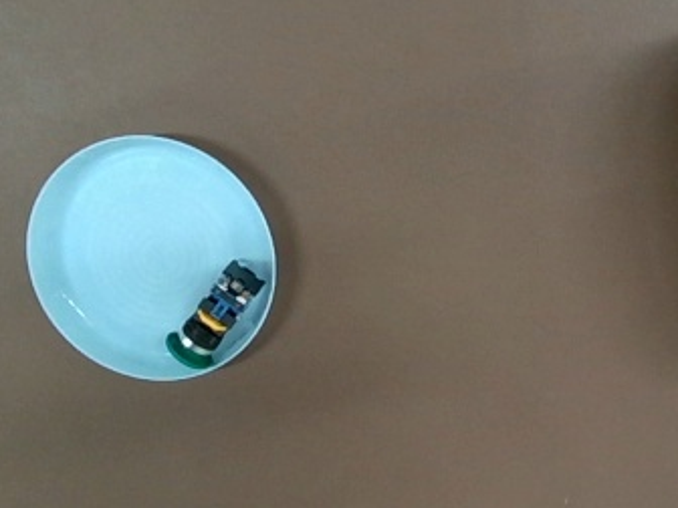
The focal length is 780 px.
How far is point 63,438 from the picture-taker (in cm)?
66.2

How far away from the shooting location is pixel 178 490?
656 mm

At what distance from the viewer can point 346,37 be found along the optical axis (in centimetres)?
55.2

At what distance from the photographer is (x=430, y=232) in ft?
1.881

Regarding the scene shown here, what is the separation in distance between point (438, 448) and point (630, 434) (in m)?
0.150

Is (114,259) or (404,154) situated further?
(114,259)

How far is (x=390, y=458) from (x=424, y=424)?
0.134ft

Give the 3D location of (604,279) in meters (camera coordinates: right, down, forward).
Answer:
(0.196, 0.019, 0.559)

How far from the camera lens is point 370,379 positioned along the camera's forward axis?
0.607 m

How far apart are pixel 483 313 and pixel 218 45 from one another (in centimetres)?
27.2

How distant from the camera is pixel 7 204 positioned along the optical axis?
623mm

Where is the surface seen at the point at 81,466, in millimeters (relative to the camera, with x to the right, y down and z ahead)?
(-207, 174, 665)

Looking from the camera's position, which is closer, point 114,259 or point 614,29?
point 614,29

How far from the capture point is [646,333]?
56.3 centimetres

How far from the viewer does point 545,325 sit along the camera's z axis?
1.884 feet

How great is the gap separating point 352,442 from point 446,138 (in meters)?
0.250

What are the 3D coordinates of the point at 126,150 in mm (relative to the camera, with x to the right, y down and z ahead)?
(-153, -76, 595)

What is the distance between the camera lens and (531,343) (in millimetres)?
579

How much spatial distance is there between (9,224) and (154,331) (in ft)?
0.441

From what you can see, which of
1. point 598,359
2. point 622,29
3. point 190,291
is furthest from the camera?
point 190,291

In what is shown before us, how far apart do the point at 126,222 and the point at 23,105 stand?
0.111 meters

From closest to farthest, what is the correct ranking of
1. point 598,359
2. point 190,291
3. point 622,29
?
point 622,29 → point 598,359 → point 190,291

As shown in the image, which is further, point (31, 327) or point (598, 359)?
point (31, 327)
